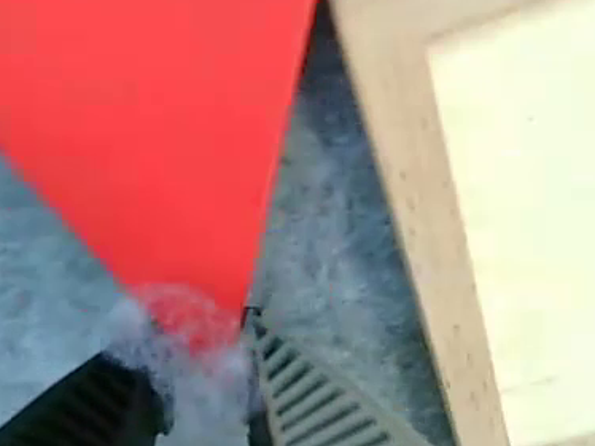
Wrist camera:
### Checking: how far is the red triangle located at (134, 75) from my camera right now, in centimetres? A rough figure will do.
~9 cm

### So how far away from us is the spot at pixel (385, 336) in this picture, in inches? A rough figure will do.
~5 in

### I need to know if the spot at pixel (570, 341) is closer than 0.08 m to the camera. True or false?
False

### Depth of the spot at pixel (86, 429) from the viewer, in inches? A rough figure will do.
~4 in

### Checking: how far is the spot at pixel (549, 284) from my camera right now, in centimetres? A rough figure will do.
~13 cm

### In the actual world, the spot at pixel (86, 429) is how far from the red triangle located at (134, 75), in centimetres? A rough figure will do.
~5 cm

